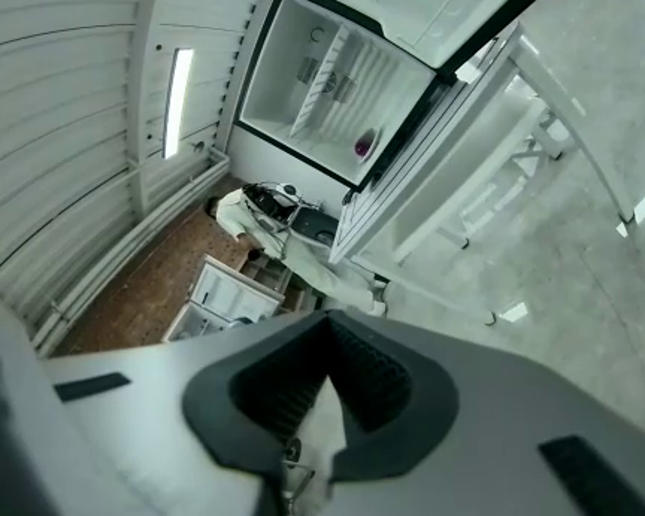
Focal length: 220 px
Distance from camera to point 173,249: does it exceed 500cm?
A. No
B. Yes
A. No
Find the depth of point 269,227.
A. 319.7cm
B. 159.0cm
B. 159.0cm
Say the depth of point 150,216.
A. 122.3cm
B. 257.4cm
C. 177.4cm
B. 257.4cm
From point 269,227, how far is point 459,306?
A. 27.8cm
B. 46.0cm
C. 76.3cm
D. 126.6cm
D. 126.6cm
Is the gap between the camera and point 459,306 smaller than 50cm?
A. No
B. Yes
A. No
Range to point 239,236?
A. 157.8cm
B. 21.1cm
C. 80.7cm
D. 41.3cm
A. 157.8cm
